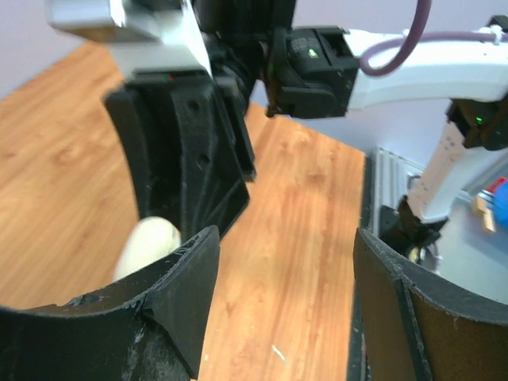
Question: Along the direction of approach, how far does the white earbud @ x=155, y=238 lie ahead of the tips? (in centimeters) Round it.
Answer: 2 centimeters

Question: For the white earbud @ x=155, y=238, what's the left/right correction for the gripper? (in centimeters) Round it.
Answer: left 7 centimeters

